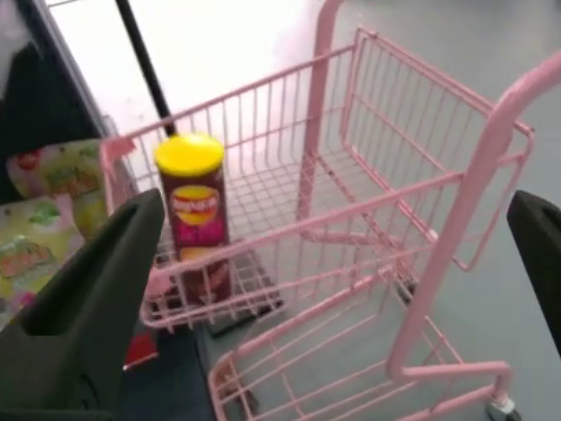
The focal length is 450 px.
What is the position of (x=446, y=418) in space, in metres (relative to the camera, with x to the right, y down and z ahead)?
(0.376, 0.474, 1.014)

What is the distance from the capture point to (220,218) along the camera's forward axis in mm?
505

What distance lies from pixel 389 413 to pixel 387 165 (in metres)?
0.98

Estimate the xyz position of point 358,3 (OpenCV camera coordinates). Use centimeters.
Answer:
(50.9, -135.1, 299.9)

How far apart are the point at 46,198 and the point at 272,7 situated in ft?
8.88

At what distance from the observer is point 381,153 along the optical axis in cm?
185.6

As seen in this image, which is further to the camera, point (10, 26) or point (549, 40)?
point (549, 40)

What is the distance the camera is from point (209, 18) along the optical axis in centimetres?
297.4

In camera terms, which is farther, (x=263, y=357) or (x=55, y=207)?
(x=263, y=357)

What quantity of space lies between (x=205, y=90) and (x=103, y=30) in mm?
1070

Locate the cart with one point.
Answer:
(439,248)

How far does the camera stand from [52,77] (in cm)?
70.2

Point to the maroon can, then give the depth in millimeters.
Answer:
(194, 213), 483 millimeters

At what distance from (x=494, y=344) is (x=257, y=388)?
601 millimetres

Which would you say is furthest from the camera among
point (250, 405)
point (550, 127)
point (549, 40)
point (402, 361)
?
point (549, 40)

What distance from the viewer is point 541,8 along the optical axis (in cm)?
261.2

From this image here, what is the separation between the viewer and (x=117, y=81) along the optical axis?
2481 millimetres

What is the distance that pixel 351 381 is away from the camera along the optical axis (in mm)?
1087

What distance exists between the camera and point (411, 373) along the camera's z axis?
72.5cm
